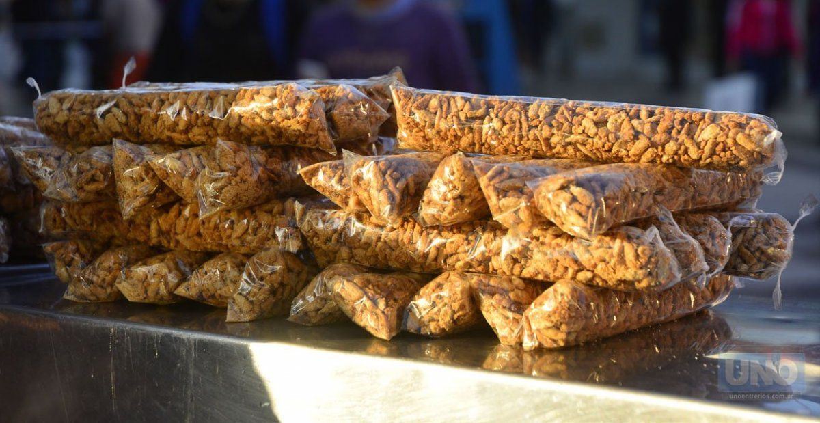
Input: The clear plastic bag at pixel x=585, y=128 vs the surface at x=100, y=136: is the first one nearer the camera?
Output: yes
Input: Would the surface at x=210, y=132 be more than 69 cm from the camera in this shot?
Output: yes
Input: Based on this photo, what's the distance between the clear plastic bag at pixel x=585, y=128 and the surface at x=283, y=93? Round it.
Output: Straight line: 20 cm.
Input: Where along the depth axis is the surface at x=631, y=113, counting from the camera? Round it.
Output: Maybe 81 cm.
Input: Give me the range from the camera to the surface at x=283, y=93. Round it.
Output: That's 88 cm.
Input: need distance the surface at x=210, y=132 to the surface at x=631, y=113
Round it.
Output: That's roughly 28 cm.
